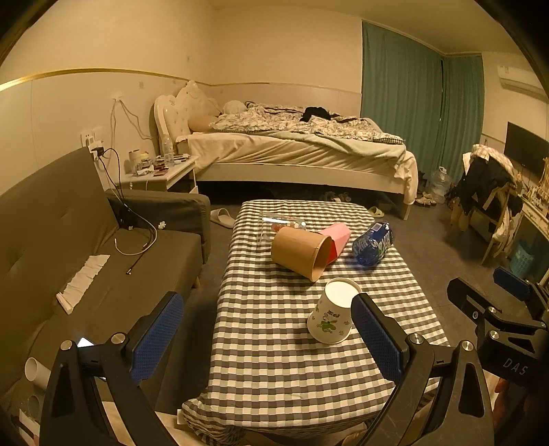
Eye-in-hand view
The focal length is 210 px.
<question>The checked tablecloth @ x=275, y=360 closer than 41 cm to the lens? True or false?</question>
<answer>true</answer>
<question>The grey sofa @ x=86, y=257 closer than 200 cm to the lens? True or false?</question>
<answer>true</answer>
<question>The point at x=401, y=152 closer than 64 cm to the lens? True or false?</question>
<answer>false</answer>
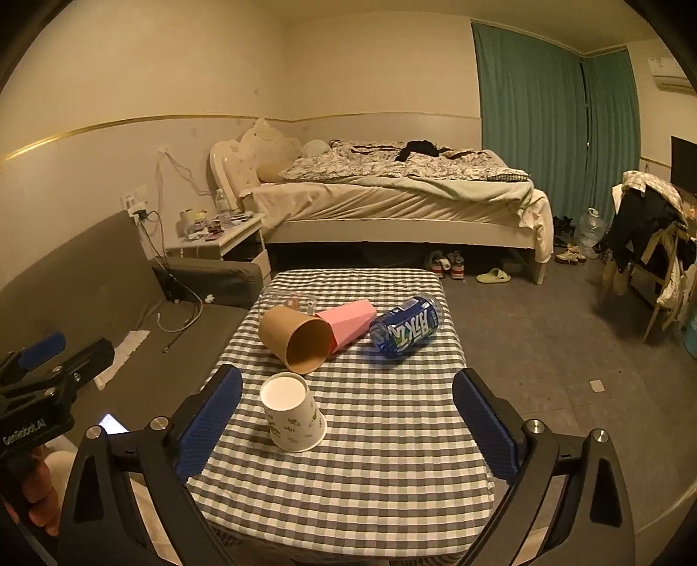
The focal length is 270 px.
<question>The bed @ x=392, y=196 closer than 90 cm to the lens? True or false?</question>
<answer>false</answer>
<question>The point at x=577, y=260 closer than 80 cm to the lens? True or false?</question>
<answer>false</answer>
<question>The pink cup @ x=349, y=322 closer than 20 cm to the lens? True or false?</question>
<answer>false</answer>
